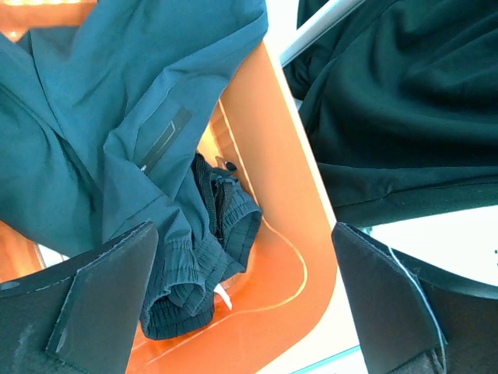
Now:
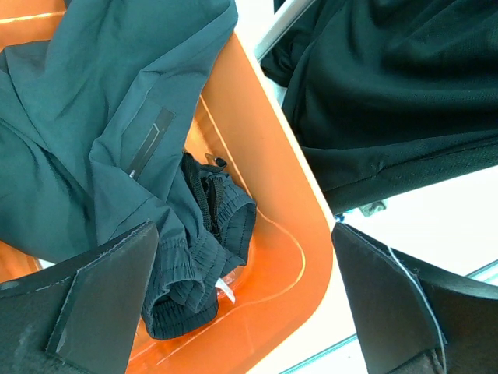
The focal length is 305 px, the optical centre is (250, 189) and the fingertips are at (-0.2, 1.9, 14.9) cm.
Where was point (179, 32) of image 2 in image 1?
[208, 34]
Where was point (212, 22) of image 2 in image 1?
[243, 29]
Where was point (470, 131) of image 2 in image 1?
[484, 166]
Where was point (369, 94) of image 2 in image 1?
[385, 117]
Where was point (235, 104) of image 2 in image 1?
[253, 112]
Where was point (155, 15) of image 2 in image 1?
[185, 15]
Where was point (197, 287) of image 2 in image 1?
[197, 290]
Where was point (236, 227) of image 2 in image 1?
[239, 234]
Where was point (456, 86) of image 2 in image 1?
[475, 119]
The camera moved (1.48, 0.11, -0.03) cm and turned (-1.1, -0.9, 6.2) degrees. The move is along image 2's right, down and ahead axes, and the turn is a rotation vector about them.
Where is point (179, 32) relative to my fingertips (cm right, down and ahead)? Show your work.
Same point in image 1: (208, 34)
Lens distortion: small
With the camera's turn undone = (208, 34) rotated by (1.1, 0.9, -6.2) degrees = (196, 32)
Parallax in x = 196 − 179 = 17 px
Pixels from centre = 196 − 250 = -54 px
Depth = (focal length × move right − pixels from centre × move ahead) ÷ parallax = (305 × 1.48 − (-54) × (-0.03)) ÷ 17 = (451.4 − 1.62) ÷ 17 = 449.78 ÷ 17 = 26.5 cm
Right of the camera ≈ -6.2 cm
Down from the camera ≈ -13.9 cm
Offset = (right, down, depth) − fingertips = (-6.2, -13.9, 26.5) − (-0.2, 1.9, 14.9) = (-6.0, -15.8, 11.6) cm
Between the fingers? no
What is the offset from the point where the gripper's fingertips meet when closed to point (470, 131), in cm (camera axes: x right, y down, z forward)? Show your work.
Same point in image 1: (484, 166)
Lens distortion: small
With the camera's turn undone = (484, 166) rotated by (1.1, 0.9, -6.2) degrees = (488, 134)
Parallax in x = 488 − 470 = 18 px
Pixels from centre = 488 − 250 = 238 px
Depth = (focal length × move right − pixels from centre × move ahead) ÷ parallax = (305 × 1.48 − 238 × (-0.03)) ÷ 18 = (451.4 − (-7.14)) ÷ 18 = 458.54 ÷ 18 = 25.5 cm
Right of the camera ≈ 18.7 cm
Down from the camera ≈ -4.9 cm
Offset = (right, down, depth) − fingertips = (18.7, -4.9, 25.5) − (-0.2, 1.9, 14.9) = (18.9, -6.8, 10.6) cm
Between the fingers? no
